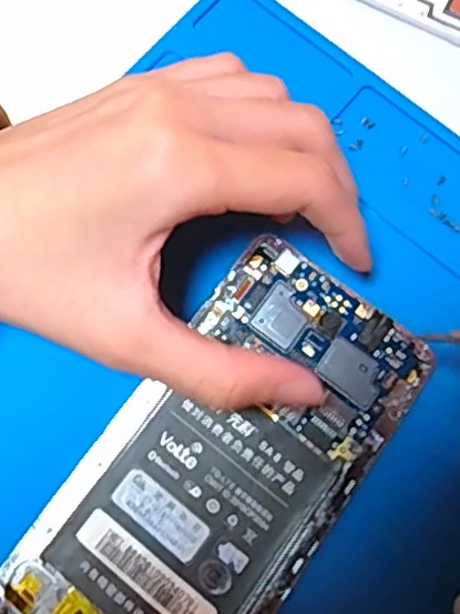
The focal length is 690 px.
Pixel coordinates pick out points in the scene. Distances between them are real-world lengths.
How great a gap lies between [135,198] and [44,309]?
0.136 feet

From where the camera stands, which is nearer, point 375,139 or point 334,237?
point 334,237

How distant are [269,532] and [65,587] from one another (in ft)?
0.203

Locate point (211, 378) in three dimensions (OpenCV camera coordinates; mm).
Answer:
(-5, 18, 184)

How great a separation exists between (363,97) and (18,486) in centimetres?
17.7

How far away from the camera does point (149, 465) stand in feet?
0.720

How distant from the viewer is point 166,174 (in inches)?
6.55

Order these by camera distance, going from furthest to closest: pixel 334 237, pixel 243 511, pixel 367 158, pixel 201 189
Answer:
pixel 367 158 → pixel 243 511 → pixel 334 237 → pixel 201 189

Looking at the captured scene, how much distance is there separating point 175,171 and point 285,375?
0.205ft

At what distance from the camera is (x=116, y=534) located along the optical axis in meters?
0.216

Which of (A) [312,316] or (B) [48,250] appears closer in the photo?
(B) [48,250]

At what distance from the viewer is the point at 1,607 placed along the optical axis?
0.213 metres

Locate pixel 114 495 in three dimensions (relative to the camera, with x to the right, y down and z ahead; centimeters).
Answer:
(-3.5, 5.6, 21.7)

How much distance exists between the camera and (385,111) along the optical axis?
0.246m

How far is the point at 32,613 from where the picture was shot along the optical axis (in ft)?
0.693

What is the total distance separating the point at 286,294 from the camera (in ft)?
0.738

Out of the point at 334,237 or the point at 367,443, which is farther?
the point at 367,443

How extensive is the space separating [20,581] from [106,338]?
0.267 feet

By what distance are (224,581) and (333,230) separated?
107 millimetres

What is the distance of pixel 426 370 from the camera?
0.227m

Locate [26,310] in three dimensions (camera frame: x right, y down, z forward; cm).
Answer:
(-5.6, 0.1, 18.7)

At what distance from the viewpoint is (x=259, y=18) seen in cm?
24.9

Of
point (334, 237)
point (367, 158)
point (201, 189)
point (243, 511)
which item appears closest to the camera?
point (201, 189)
